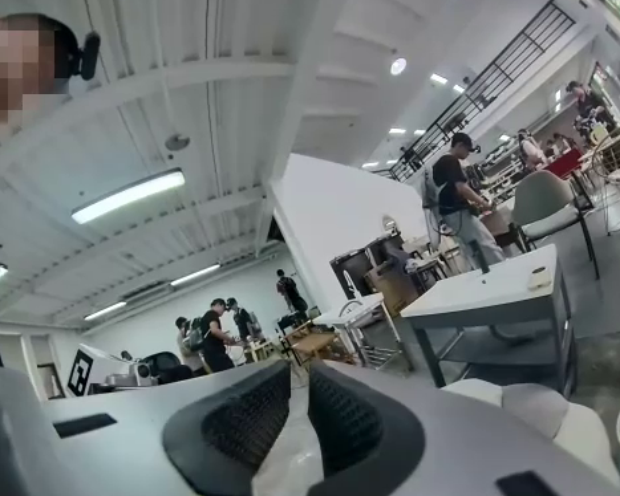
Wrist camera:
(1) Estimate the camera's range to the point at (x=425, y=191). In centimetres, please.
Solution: 177.8 centimetres.
